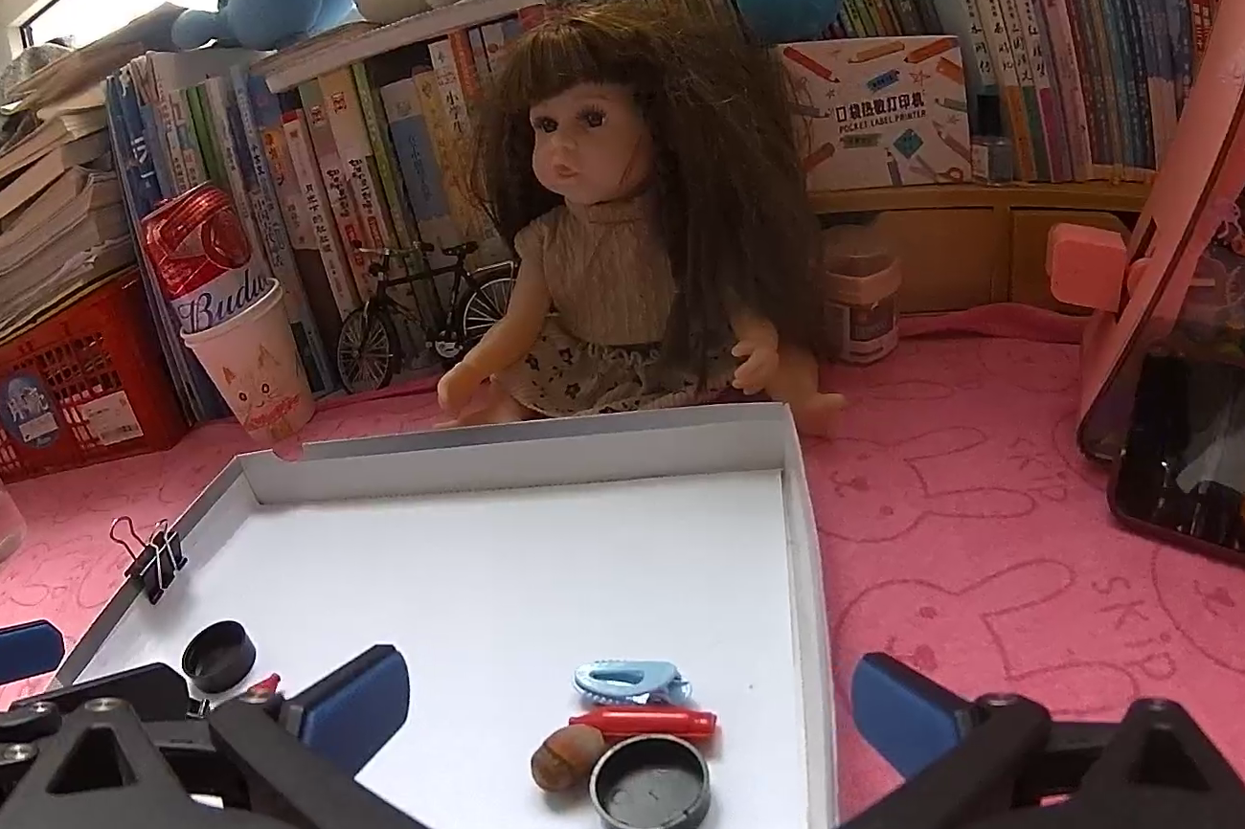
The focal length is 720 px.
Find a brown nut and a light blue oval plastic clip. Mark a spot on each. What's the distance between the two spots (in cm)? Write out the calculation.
Brown nut: at (568, 756), depth: about 19.8 cm
Light blue oval plastic clip: at (610, 678), depth: about 22.8 cm
Difference in the image plane: about 2.0 cm
Depth difference = 22.8 - 19.8 = 3.0 cm
Straight-line distance = sqrt(difference in the image plane^2 + depth difference^2) = sqrt(2.0^2 + 3.0^2) = 3.6 cm
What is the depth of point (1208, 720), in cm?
17.1
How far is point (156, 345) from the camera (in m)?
0.475
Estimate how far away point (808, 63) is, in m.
0.366
